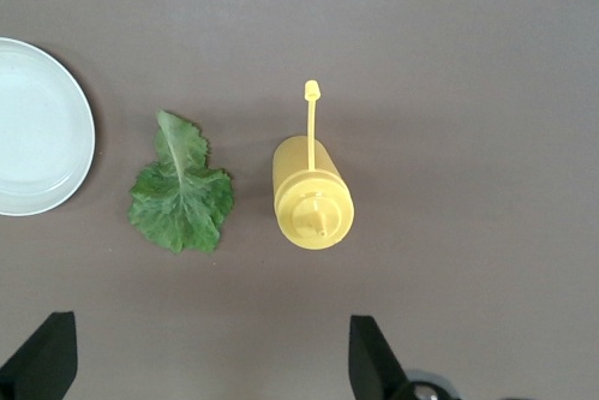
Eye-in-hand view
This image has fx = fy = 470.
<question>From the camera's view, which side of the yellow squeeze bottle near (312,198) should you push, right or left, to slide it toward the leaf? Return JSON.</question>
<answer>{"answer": "right"}</answer>
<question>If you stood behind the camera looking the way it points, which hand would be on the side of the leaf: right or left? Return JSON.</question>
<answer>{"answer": "left"}</answer>
